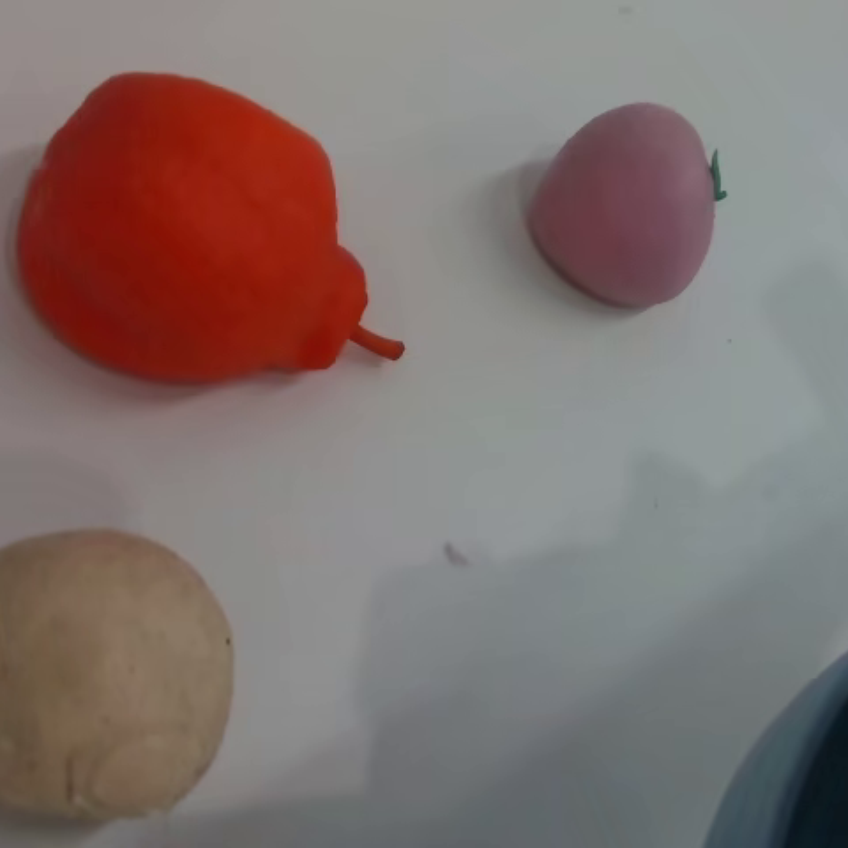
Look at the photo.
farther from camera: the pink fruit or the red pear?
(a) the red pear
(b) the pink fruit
b
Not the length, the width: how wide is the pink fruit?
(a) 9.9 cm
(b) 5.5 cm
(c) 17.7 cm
b
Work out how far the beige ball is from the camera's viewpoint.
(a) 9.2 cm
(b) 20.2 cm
b
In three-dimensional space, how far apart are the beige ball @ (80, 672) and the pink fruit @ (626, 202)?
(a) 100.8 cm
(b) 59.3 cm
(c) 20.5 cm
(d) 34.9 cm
c
